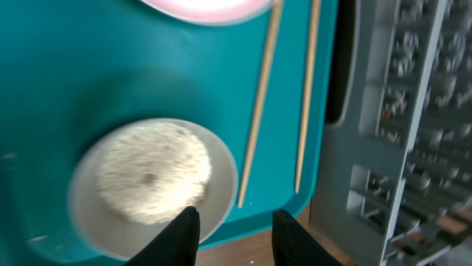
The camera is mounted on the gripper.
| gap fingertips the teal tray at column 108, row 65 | 16.0 centimeters |
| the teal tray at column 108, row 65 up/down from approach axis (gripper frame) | up by 3.8 centimeters |
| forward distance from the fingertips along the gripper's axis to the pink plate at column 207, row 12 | 14.0 centimeters |
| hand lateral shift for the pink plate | left by 2.3 centimeters |
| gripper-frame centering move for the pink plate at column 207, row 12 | left by 2.3 centimeters, then up by 7.5 centimeters |
